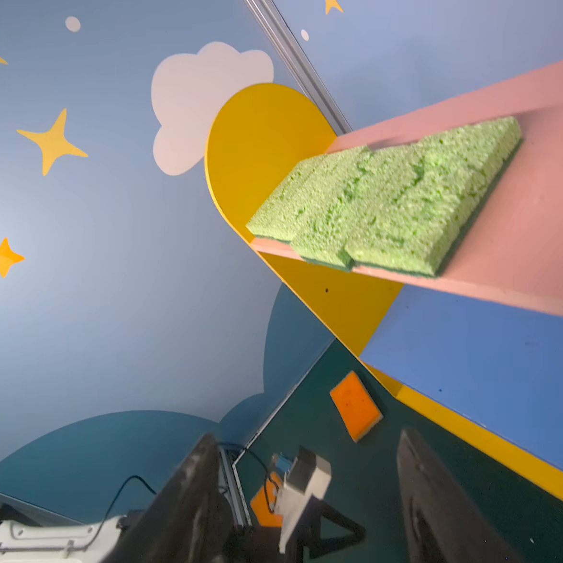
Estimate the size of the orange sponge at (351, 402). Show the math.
Actual size: about 11.1 cm
Opposite edges: (339, 383), (369, 430)
Size in pixels = sqrt((369 - 339)^2 + (430 - 383)^2) = 56 px
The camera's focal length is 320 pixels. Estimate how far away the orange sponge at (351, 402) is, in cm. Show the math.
Depth = focal length * actual size / size in pixels = 320 * 11.1 / 56 = 63.4 cm
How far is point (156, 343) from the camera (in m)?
0.713
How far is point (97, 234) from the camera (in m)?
0.623
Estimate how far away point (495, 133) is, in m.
0.205
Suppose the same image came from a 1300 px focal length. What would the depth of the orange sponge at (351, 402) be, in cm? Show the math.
Depth = focal length * actual size / size in pixels = 1300 * 11.1 / 56 = 257.7 cm
